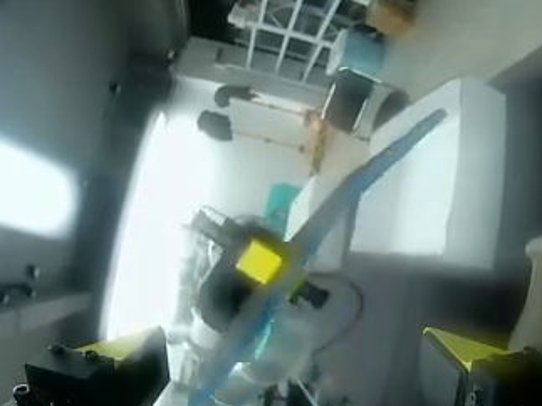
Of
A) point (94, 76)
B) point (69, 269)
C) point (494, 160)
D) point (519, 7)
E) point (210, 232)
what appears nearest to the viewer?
point (210, 232)

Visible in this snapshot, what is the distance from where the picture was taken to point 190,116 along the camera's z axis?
190.26 inches

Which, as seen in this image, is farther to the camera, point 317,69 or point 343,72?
point 317,69

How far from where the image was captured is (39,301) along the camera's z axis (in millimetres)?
3258

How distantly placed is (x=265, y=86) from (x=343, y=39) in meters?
1.633

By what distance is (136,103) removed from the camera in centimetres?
478.1

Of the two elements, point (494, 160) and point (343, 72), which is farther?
point (343, 72)

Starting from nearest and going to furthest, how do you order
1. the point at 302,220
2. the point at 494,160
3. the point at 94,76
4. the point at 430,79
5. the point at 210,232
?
the point at 210,232 < the point at 494,160 < the point at 302,220 < the point at 430,79 < the point at 94,76

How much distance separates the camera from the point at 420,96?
2425 mm

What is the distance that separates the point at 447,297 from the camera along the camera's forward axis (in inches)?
21.01

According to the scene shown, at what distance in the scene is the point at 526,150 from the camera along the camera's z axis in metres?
0.411

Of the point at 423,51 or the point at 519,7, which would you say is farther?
the point at 423,51

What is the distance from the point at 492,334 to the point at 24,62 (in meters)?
3.447

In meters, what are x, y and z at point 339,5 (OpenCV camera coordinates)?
(0.728, -2.193, 3.448)

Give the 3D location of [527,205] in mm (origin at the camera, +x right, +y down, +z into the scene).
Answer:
(349, 3, 392)

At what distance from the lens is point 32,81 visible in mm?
2584

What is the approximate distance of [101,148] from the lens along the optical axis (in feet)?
15.175

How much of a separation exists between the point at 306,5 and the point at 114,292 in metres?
4.403

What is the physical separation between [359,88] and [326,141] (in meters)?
3.227

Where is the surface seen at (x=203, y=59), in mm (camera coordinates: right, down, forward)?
(-1030, -2135, 4941)

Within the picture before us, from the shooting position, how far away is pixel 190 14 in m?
4.701

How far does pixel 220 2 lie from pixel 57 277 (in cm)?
446.6

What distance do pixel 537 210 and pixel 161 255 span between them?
457.9 cm
